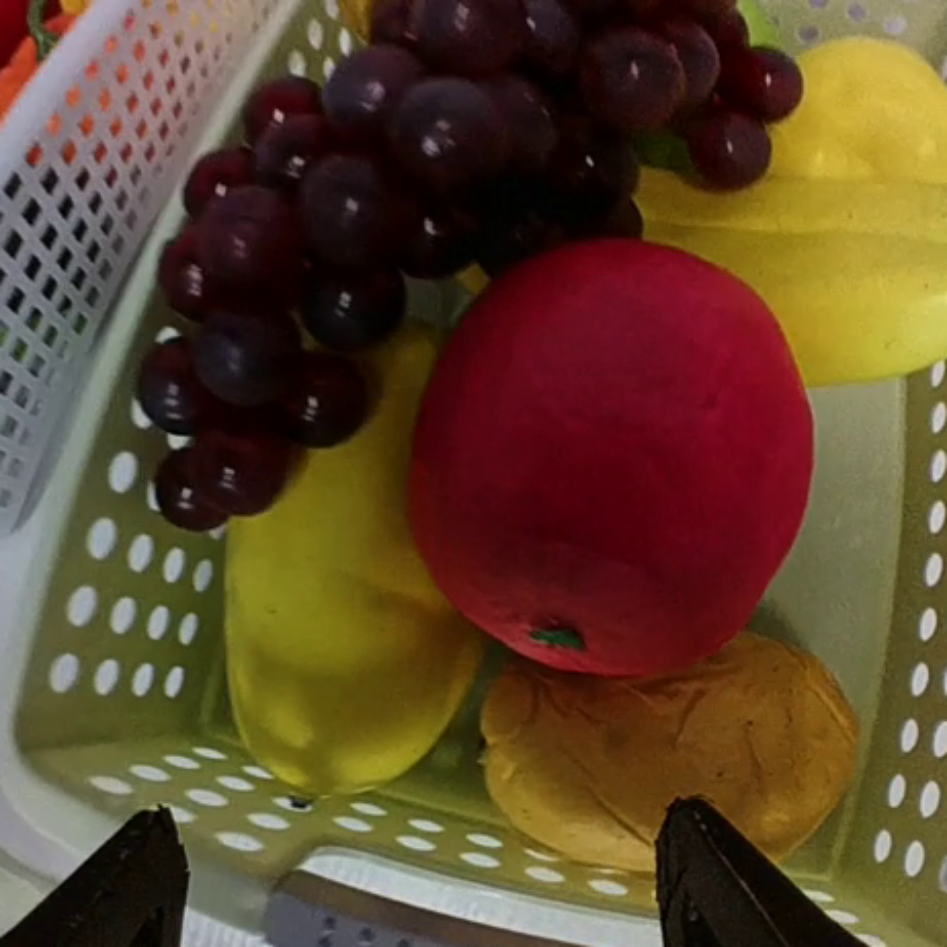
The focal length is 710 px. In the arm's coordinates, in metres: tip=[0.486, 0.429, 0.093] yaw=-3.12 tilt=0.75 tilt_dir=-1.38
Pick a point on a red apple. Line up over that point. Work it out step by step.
Red apple: at (611, 451)
Spot straight below the gripper: (466, 783)
Error right in the picture: about 0.030 m
Error up in the picture: about 0.056 m
Picture right, in the arm's axes = (cos(yaw), sin(yaw)) = (cos(-3.12), sin(-3.12)) = (-1.000, -0.022)
Picture up, in the arm's axes = (-sin(yaw), cos(yaw)) = (0.022, -1.000)
Move = error right * picture right + error up * picture up = 0.030 * (-1.000, -0.022) + 0.056 * (0.022, -1.000) = (-0.029, -0.057) m
New position = tip + move = (0.486, 0.429) + (-0.029, -0.057) = (0.457, 0.372) m
Length of the move = sqrt((-0.029)^2 + (-0.057)^2) = 0.064 m
Already lined up (within 0.02 m)? 0.064 >= 0.02, so no
